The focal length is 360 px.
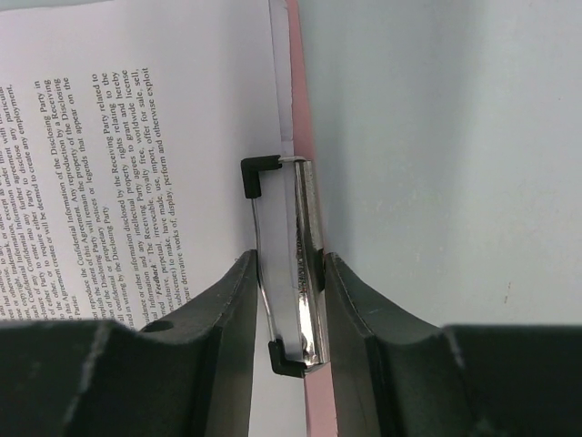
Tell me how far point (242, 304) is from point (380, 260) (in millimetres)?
86

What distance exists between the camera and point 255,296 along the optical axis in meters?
0.10

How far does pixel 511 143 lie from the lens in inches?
5.77

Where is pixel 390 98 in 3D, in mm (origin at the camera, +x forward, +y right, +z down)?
(147, 40, -50)

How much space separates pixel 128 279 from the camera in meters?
0.16

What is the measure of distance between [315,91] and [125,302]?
126 millimetres

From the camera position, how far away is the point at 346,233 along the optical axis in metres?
0.16

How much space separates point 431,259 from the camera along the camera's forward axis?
16.0cm

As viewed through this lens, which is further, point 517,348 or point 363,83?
point 363,83

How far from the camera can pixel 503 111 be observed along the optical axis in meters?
0.14

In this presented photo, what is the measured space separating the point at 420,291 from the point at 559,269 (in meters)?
0.06

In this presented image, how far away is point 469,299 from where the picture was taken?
0.16m

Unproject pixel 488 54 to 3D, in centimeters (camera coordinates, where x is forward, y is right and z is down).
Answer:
(14.0, 7.6, -6.5)

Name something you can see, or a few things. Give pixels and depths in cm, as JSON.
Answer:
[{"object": "single metal clip", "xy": [307, 218], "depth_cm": 15.4}]

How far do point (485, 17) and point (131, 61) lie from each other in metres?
0.14

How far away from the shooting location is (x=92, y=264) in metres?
0.16

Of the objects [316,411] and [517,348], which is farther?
[316,411]
